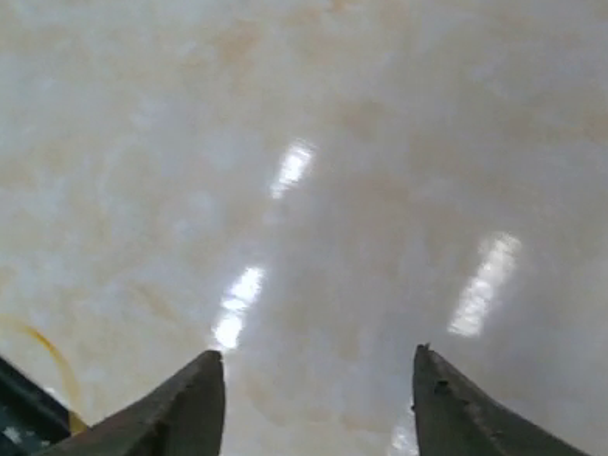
- How far is point (219, 138) from me, looking through this camera?
Options: 54.4cm | 11.9cm | 25.5cm
- 25.5cm
- Camera-to-point (549, 216) range?
Options: 38.5cm | 19.5cm
- 19.5cm
- Point (324, 30) nearer to the lens than point (138, 17)?
Options: No | Yes
- Yes
- Work out how far point (331, 217) is from the camera's viewpoint.
Options: 15.1cm | 22.9cm | 34.6cm
- 22.9cm
- What's the camera depth reading for point (425, 264)?
Options: 45.5cm | 9.8cm | 98.1cm | 21.1cm
- 21.1cm
- Checking: how far is point (472, 101) from my camera right now?
Options: 21.1cm | 66.2cm | 37.3cm | 117.4cm
- 21.1cm
- Estimate the true distance between point (331, 217) and point (472, 101).
Options: 11.1cm | 3.8cm | 6.5cm
- 6.5cm
